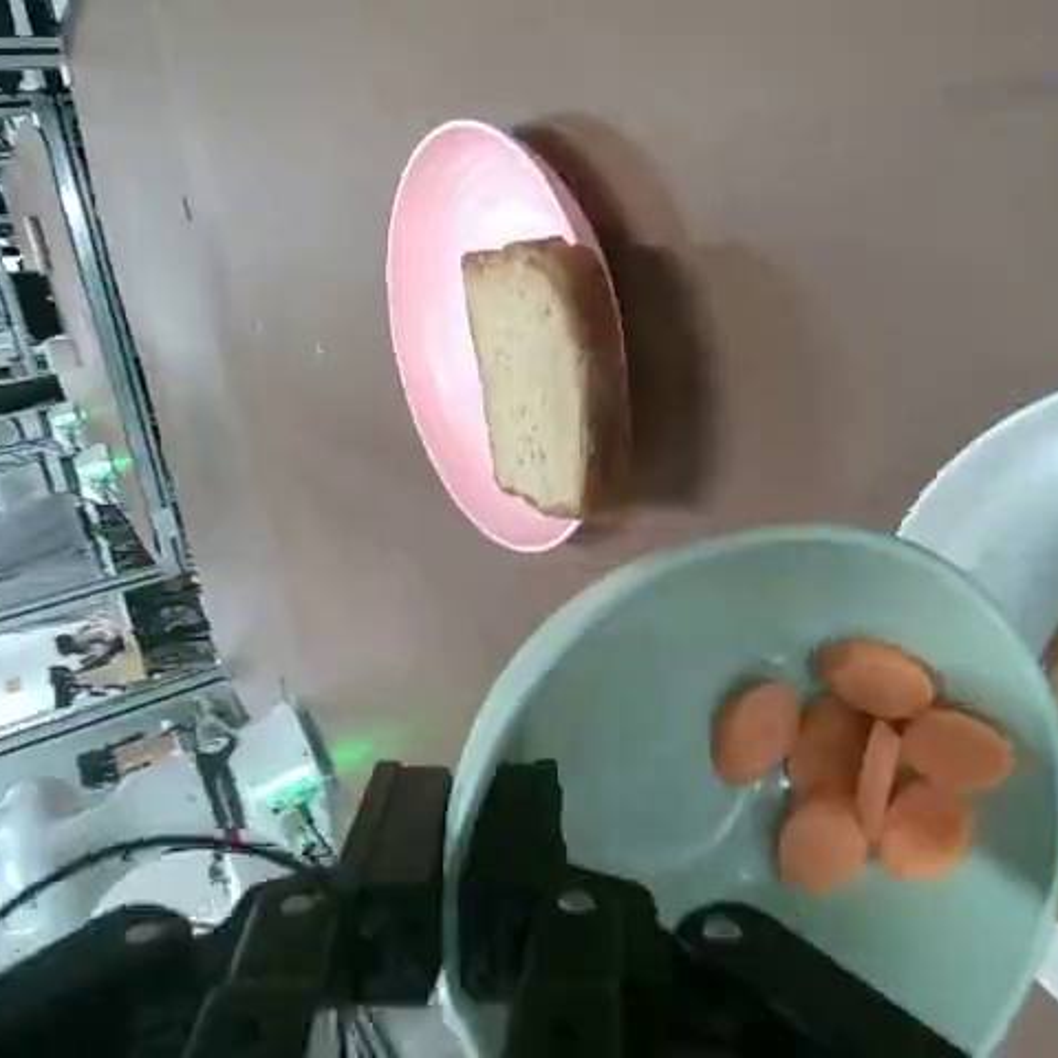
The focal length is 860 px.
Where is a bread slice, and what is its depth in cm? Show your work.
Position in the image: (541, 303)
Endpoints: (530, 243), (576, 517)
Size in the image = √((576 - 530)² + (517 - 243)²) = 278 px
True size ≈ 10.2 cm
Depth = focal length · true size / size in the image = 860 · 10.2 / 278 = 31.6 cm
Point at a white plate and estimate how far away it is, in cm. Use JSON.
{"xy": [1034, 505], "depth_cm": 21.6}
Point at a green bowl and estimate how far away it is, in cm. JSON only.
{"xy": [613, 688], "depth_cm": 17.1}
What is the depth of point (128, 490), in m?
2.700
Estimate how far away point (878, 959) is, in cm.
16.7
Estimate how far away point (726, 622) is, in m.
0.170
